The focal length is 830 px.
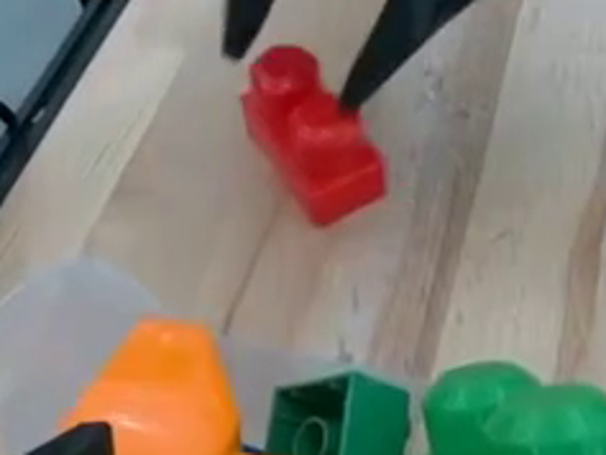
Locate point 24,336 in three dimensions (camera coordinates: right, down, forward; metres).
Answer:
(-0.099, 0.039, 0.294)

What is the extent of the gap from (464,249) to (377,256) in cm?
3.1

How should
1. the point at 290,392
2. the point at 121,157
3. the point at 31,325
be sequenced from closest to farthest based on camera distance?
the point at 290,392
the point at 31,325
the point at 121,157

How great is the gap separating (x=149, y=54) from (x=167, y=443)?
24.9cm

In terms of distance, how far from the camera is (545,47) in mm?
350

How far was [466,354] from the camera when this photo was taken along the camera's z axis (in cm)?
26.5

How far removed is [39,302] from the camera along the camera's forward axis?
301 mm

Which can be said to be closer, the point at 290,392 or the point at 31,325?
the point at 290,392

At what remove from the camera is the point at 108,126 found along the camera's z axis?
1.173ft

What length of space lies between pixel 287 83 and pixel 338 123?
23 millimetres

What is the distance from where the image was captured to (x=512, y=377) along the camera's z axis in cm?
18.2

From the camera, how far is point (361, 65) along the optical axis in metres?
0.281

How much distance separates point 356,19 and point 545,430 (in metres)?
0.260

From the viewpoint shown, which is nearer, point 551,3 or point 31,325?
point 31,325

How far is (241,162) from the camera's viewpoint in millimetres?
333

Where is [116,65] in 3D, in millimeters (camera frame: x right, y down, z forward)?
(-83, -71, 382)

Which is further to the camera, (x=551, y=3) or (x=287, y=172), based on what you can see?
(x=551, y=3)

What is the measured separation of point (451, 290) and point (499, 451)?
0.124 meters

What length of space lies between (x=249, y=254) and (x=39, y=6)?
1.702m

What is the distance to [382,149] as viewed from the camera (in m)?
0.327

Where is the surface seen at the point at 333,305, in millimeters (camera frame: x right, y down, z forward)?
(11, 27, 284)

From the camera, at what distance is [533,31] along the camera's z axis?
0.357 metres

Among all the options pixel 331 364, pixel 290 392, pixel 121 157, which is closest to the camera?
pixel 290 392
